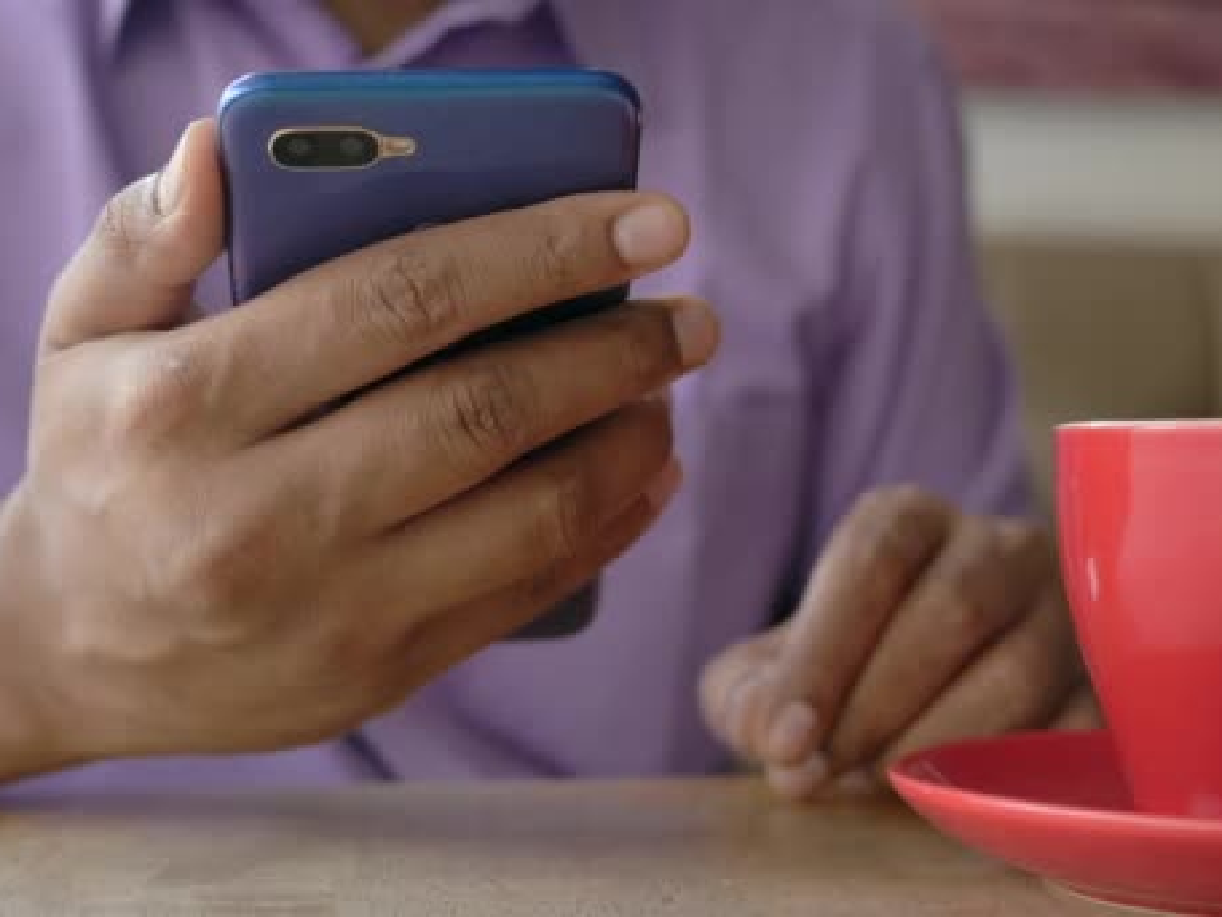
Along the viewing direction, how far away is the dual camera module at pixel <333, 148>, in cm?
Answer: 52.4
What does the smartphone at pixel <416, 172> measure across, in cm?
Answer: 7.5
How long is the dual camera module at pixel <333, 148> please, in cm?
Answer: 2.7
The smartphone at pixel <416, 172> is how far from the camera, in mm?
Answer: 525
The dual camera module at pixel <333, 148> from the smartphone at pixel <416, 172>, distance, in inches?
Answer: 0.6
